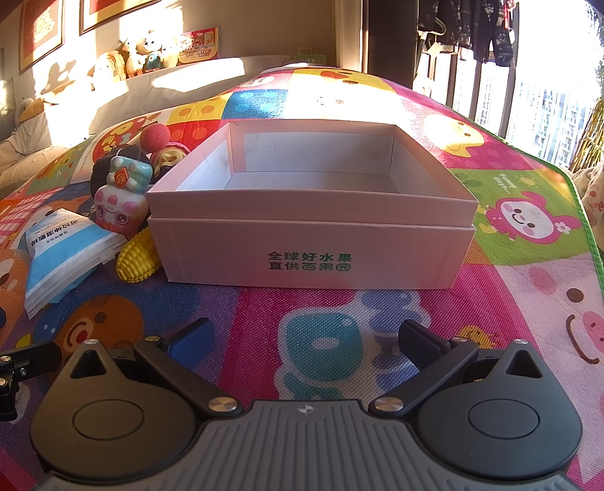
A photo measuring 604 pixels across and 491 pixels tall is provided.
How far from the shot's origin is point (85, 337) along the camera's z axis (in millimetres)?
133

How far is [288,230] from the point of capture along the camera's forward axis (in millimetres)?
152

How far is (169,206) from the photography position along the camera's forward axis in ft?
0.470

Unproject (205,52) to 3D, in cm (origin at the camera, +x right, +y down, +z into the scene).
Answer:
(-54.6, -110.3, 116.4)

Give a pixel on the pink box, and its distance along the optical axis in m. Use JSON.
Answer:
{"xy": [310, 242], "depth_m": 0.157}

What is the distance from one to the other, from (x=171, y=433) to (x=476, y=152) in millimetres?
469

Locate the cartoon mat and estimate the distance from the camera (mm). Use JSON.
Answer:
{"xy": [510, 302], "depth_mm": 161}

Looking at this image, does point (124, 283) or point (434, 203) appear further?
point (124, 283)

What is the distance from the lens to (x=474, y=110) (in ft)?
7.942

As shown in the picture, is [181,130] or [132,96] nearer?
[181,130]

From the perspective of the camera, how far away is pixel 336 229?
5.99 inches

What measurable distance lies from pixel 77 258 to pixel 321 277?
0.571ft

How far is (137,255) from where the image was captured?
16.3cm

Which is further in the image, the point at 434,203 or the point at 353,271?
the point at 353,271

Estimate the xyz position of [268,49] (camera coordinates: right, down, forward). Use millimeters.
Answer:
(-197, -1069, 1169)

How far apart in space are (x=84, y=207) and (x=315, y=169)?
0.299 metres

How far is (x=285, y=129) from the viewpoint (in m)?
0.292

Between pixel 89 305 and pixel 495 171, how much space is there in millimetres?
472

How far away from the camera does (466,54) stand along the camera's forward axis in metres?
1.643
